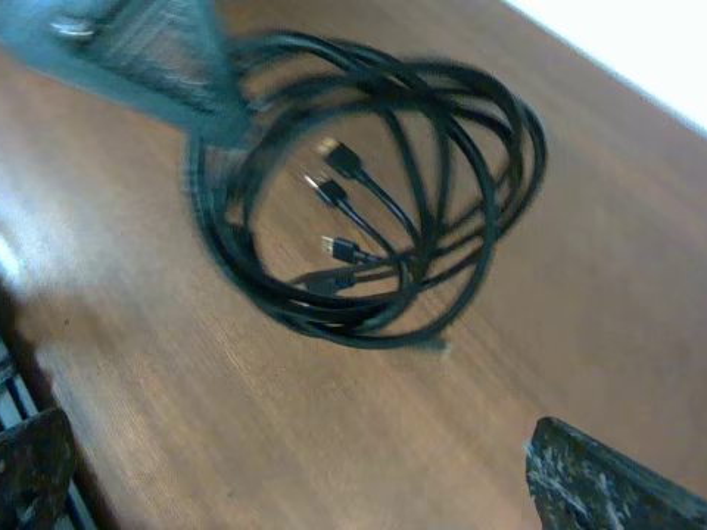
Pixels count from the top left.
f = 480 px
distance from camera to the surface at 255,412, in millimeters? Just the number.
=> 404
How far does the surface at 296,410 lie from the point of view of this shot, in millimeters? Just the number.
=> 408
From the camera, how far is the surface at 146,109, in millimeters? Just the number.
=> 153
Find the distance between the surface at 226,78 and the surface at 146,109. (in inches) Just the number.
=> 1.1
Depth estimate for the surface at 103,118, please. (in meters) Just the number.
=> 0.541
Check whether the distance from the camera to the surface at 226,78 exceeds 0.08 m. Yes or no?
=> Yes
